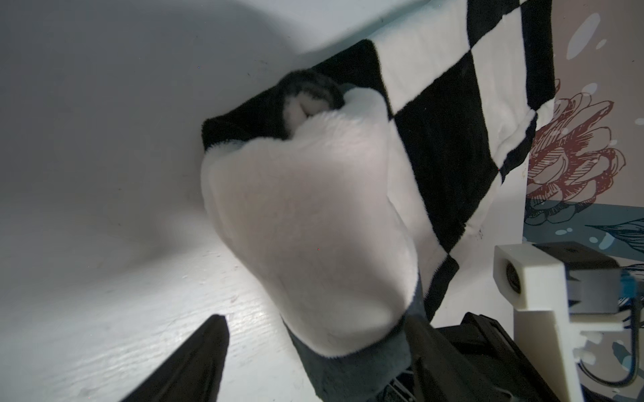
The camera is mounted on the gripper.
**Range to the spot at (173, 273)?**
around 4.7 inches

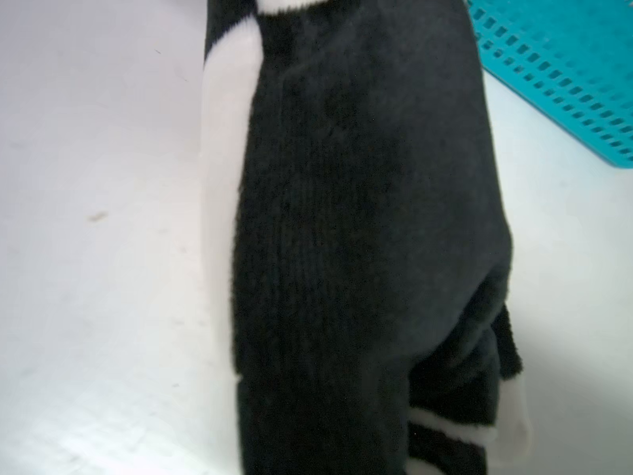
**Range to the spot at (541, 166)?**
around 9.1 inches

